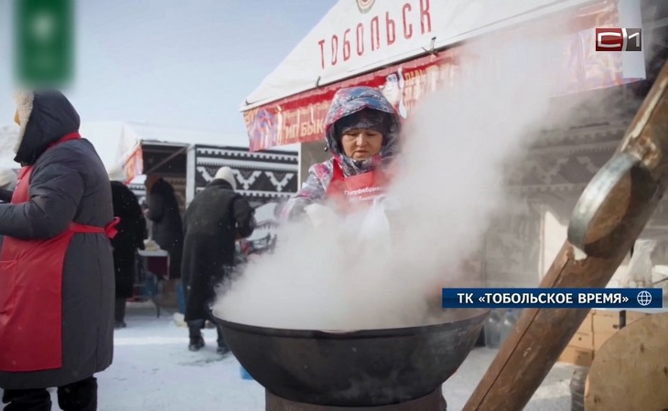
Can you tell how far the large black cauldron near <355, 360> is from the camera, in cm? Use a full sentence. The large black cauldron near <355, 360> appears at a camera distance of 218.7 cm.
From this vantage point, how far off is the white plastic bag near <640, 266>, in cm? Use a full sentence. The distance from the camera to the white plastic bag near <640, 266> is 383.9 cm.
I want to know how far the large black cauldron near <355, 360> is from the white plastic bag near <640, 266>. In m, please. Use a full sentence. The distance from the large black cauldron near <355, 360> to the white plastic bag near <640, 266> is 2.424 m.
